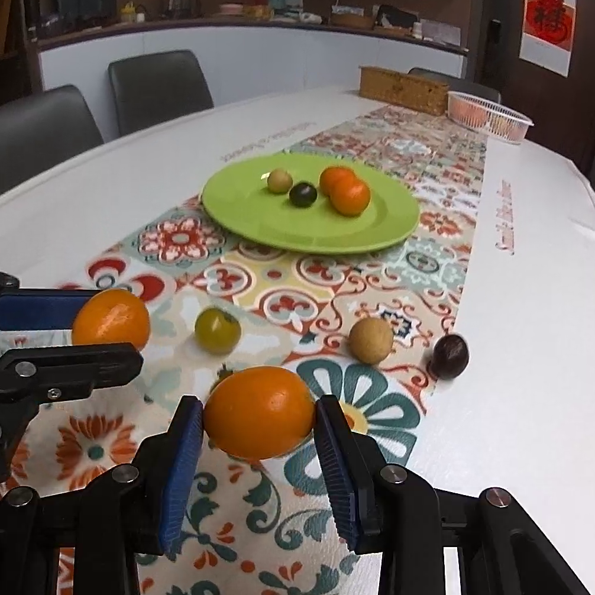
Edge to edge, how wide is the small tan fruit at (369, 338)? I need it in mm. A rough figure will do. Return JSON. Answer: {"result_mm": 27}
Let me know the depth of the green plate at (235, 197). I need it in mm. A rough figure will do. Return JSON. Answer: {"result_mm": 366}
The small tan fruit at (369, 338) to the big orange at (261, 410), how far? I need it in mm. A rough figure will do. Return JSON. Answer: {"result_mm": 120}
For this image, determine the depth of the big orange at (261, 410). I need it in mm. A rough figure will do. Return JSON. Answer: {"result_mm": 112}
Tell me how far into the scene the small tan fruit at (369, 338) sits, measured from the camera. I need it in mm. A rough figure will do. Return JSON. Answer: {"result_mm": 211}
